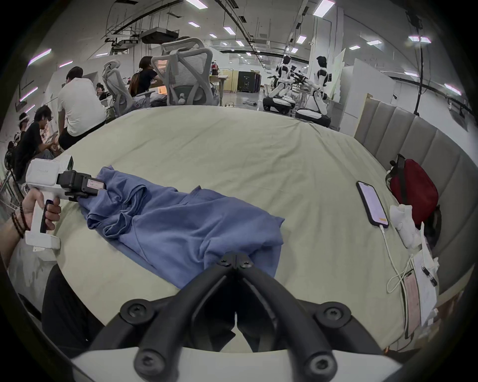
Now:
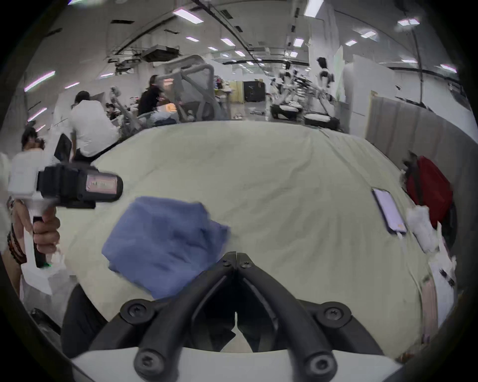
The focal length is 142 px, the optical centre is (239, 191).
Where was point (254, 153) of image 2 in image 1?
[241, 137]
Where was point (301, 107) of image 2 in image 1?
[294, 102]
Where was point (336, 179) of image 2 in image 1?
[322, 170]
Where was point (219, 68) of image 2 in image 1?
[217, 56]
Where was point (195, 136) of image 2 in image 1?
[183, 118]
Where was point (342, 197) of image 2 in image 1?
[327, 187]
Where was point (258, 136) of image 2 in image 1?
[247, 123]
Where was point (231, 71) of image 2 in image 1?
[228, 60]
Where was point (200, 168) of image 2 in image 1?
[185, 148]
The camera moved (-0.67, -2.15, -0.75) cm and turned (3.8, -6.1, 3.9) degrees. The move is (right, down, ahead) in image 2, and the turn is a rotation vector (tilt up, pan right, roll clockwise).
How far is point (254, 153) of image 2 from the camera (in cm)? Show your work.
Match in image 1: (241, 137)
Lens distortion: small
With the camera's turn undone = (241, 137) rotated by (-3.8, 6.1, -3.9) degrees = (253, 147)
Shift in y = 147 − 153 = -6 px, too small to triangulate
Estimated depth ≈ 49.0 cm
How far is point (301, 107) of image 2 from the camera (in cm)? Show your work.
Match in image 1: (294, 102)
Lens distortion: too large to triangulate
Estimated depth ≈ 312.4 cm
